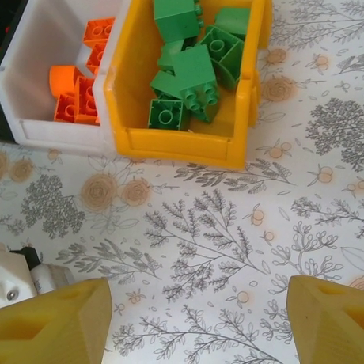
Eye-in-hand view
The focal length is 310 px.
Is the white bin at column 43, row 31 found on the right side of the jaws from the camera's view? no
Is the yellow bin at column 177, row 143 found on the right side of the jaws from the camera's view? no
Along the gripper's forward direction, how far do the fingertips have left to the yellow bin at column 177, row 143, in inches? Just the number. 7
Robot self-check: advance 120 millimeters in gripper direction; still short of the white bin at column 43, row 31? yes
